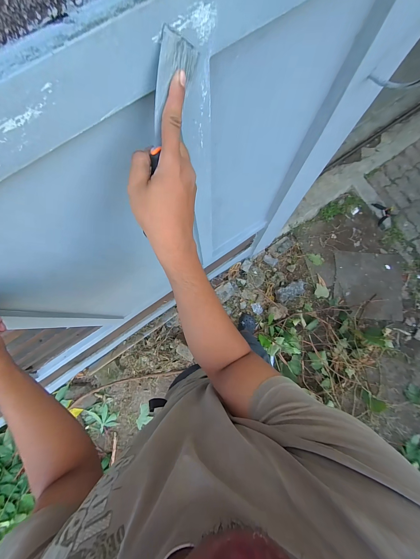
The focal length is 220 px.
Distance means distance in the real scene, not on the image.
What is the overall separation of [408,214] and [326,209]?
582 mm

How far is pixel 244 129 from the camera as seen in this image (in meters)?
0.432

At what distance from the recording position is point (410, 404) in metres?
1.539

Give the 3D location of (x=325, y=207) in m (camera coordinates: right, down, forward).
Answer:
(0.855, -0.536, 1.640)

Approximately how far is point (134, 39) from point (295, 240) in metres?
1.573

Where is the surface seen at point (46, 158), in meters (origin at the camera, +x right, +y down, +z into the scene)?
(-0.172, -0.127, 0.232)

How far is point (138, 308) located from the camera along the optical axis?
3.264 feet

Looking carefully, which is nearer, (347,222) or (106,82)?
(106,82)

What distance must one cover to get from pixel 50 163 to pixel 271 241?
56.35 inches

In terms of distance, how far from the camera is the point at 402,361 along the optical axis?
1.591m

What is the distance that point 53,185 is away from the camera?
0.876 ft

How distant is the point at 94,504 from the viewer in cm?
23.6

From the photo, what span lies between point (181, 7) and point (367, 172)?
1.972 meters

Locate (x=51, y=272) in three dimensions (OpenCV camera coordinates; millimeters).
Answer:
(-293, -14, 409)

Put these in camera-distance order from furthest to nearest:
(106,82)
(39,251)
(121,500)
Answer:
(39,251), (121,500), (106,82)

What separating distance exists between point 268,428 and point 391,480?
0.106m

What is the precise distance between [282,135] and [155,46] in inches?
17.35

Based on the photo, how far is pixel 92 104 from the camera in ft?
0.704

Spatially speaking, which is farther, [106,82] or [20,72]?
[106,82]

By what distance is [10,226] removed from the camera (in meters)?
0.283

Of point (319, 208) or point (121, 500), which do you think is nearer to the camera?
point (121, 500)

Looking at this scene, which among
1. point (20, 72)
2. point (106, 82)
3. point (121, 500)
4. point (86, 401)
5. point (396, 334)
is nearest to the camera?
point (20, 72)

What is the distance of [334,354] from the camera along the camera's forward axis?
149.4 cm
